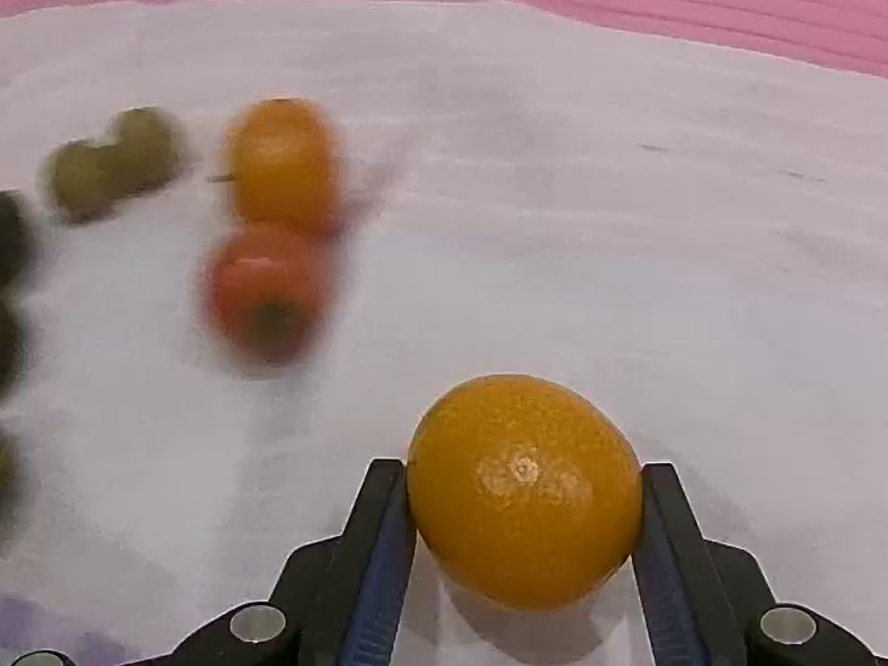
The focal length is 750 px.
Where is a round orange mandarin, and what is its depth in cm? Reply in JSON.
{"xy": [525, 508], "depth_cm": 10.1}
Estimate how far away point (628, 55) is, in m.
0.258
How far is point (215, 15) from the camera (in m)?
0.288
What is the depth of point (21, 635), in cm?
12.6
